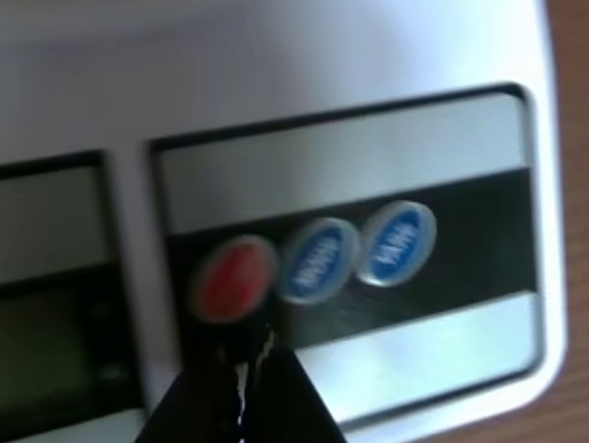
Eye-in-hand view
the red button at (x=235, y=272) span across: 0.012 m
the red button at (x=235, y=272) depth estimate: 0.100 m
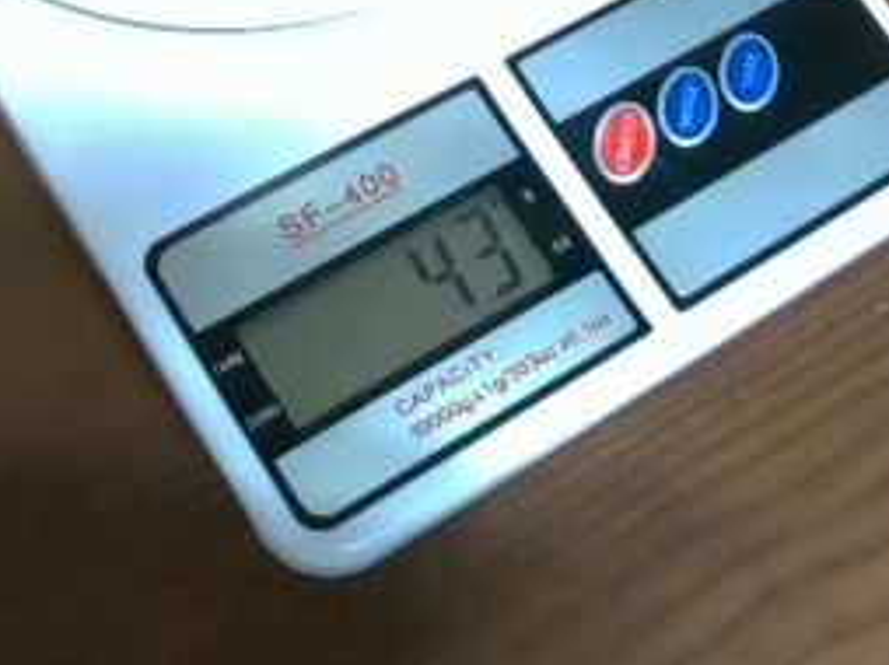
the display at (x=460, y=267) span across: 0.019 m
the display at (x=460, y=267) depth estimate: 0.191 m
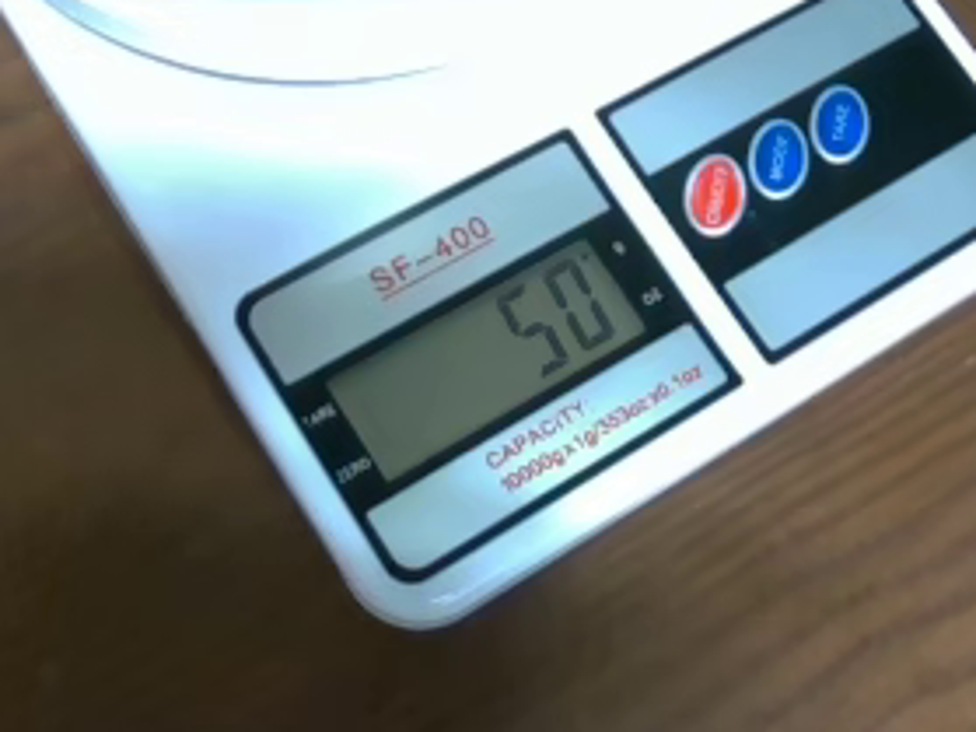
the white digital scale depth estimate: 0.197 m
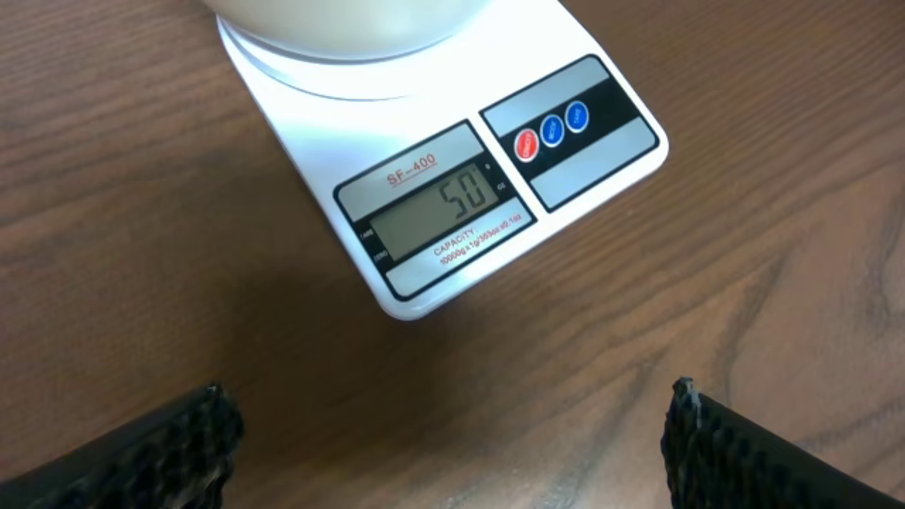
the display at (x=454, y=198) depth estimate: 0.191 m
